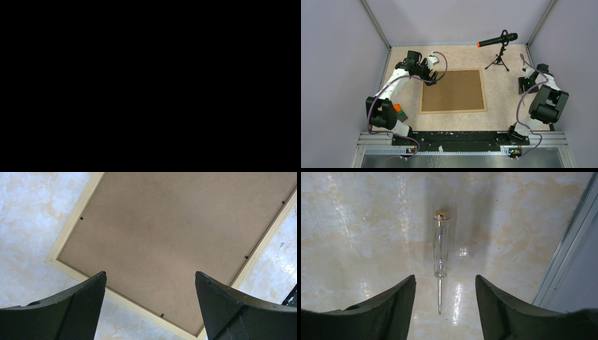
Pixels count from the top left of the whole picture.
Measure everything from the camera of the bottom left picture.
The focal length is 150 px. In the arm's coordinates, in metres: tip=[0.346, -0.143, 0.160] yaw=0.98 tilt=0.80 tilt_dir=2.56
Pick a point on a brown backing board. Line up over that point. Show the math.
Brown backing board: pixel (175, 231)
Going straight down, the gripper lands at: (151, 261)
Gap right in the picture ≈ 0.046 m
Gap up in the picture ≈ 0.056 m
Picture right, in the arm's axes = (cos(yaw), sin(yaw)) = (cos(0.98), sin(0.98)) = (0.557, 0.830)
Picture up, in the arm's axes = (-sin(yaw), cos(yaw)) = (-0.830, 0.557)
Move = gap right · picture right + gap up · picture up = 0.046 · (0.557, 0.830) + 0.056 · (-0.830, 0.557) = (-0.021, 0.069) m
Target = tip + move = (0.346, -0.143) + (-0.021, 0.069) = (0.325, -0.074) m
Distance to move = √((-0.021)² + 0.069²) = 0.072 m
Lined up to begin with (within 0.02 m)? 0.072 ≥ 0.02, so no
